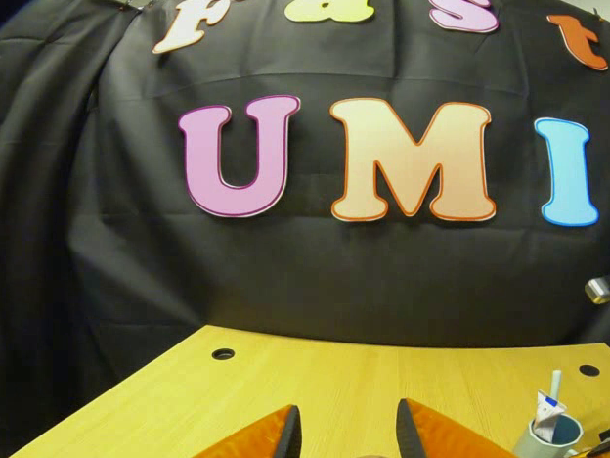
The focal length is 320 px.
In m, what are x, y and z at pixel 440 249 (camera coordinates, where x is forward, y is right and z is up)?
(0.616, 0.285, -0.043)

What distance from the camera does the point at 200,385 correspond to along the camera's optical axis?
48.6 cm

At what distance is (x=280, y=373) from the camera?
53.8 centimetres

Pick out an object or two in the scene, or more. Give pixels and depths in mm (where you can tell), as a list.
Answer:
- black cloth wall [350,273]: 669 mm
- cup [550,441]

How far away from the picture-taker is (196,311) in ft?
2.491

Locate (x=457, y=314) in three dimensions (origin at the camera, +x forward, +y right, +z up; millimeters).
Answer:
(617, 340, -213)

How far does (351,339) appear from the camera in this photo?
0.684 metres

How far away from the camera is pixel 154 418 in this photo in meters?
0.369

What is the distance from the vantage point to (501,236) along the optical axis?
581 millimetres

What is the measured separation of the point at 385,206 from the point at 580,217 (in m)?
0.480

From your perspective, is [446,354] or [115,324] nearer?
[446,354]

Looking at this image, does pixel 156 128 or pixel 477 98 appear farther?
pixel 156 128

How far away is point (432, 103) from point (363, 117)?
159mm

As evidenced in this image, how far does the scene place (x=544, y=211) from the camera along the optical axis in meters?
0.551

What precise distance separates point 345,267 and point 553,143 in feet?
1.966

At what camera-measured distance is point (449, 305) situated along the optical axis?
0.619m

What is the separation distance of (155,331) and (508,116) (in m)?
1.063
